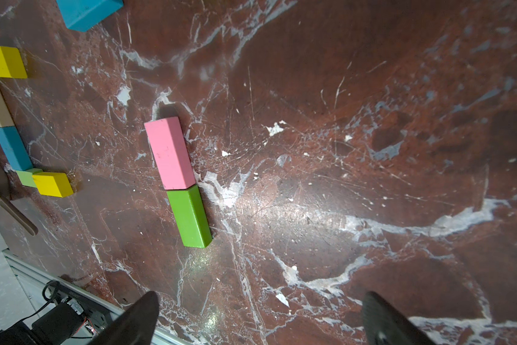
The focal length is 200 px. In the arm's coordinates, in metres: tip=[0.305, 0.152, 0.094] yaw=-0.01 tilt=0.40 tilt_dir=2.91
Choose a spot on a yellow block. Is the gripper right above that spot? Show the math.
Yellow block: at (52, 183)
Going straight down, the gripper lands at: (300, 209)
Offset right in the image: about -0.341 m
Offset up in the image: about -0.026 m (as if seen from straight overhead; perspective puts the point's pixel above the landing spot)
Image right, in the arm's axes = (cos(yaw), sin(yaw)) = (cos(-0.01), sin(-0.01)) = (1.000, -0.010)
Image up, in the arm's axes = (-sin(yaw), cos(yaw)) = (0.010, 1.000)
Move = offset right * image right + offset up * image up = -0.341 * (1.000, -0.010) + (-0.026) * (0.010, 1.000) = (-0.341, -0.023) m
New position = tip + move = (0.305, 0.152) + (-0.341, -0.023) = (-0.036, 0.129) m
Length of the move = sqrt((-0.341)^2 + (-0.023)^2) = 0.342 m
Lined up (within 0.02 m)? 0.342 >= 0.02, so no
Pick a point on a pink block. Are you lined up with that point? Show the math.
Pink block: at (164, 130)
Going straight down, the gripper lands at: (300, 209)
Offset right in the image: about -0.121 m
Offset up in the image: about 0.055 m
Image right, in the arm's axes = (cos(yaw), sin(yaw)) = (cos(-0.01), sin(-0.01)) = (1.000, -0.010)
Image up, in the arm's axes = (-sin(yaw), cos(yaw)) = (0.010, 1.000)
Move = offset right * image right + offset up * image up = -0.121 * (1.000, -0.010) + 0.055 * (0.010, 1.000) = (-0.120, 0.056) m
New position = tip + move = (0.305, 0.152) + (-0.120, 0.056) = (0.185, 0.208) m
Length of the move = sqrt((-0.120)^2 + 0.056^2) = 0.132 m
Lined up (within 0.02 m)? 0.132 >= 0.02, so no
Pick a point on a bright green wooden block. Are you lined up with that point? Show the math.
Bright green wooden block: at (186, 203)
Going straight down, the gripper lands at: (300, 209)
Offset right in the image: about -0.107 m
Offset up in the image: about -0.009 m (as if seen from straight overhead; perspective puts the point's pixel above the landing spot)
Image right, in the arm's axes = (cos(yaw), sin(yaw)) = (cos(-0.01), sin(-0.01)) = (1.000, -0.010)
Image up, in the arm's axes = (-sin(yaw), cos(yaw)) = (0.010, 1.000)
Move = offset right * image right + offset up * image up = -0.107 * (1.000, -0.010) + (-0.009) * (0.010, 1.000) = (-0.107, -0.008) m
New position = tip + move = (0.305, 0.152) + (-0.107, -0.008) = (0.198, 0.144) m
Length of the move = sqrt((-0.107)^2 + (-0.008)^2) = 0.107 m
Lined up (within 0.02 m)? 0.107 >= 0.02, so no
